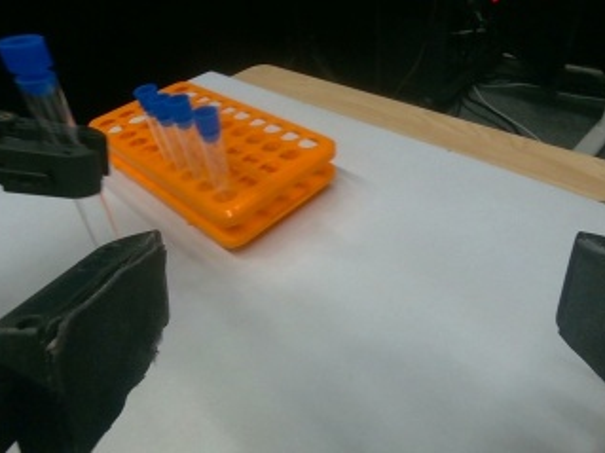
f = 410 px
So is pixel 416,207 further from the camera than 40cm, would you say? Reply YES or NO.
NO
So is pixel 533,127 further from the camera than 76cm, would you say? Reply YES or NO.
YES
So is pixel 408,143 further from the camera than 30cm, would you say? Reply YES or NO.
YES
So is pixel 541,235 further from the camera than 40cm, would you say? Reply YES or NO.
NO
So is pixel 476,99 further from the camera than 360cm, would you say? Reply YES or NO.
NO
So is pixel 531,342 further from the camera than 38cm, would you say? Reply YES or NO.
NO
